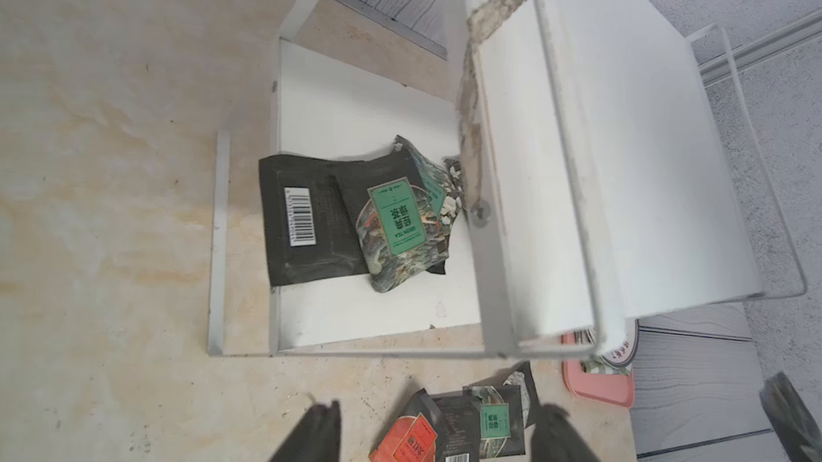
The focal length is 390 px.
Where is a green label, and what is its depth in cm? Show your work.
Location: (394, 199)
Opposite edges: (387, 184), (412, 248)
Span in the image = √((412 - 387)² + (248 - 184)²) = 69 px
Real span ≈ 4.8 cm
Depth = focal length · real span / span in the image = 390 · 4.8 / 69 = 27.1 cm
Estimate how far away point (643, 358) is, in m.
0.781
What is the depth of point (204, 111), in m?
0.388
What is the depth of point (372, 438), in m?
0.412
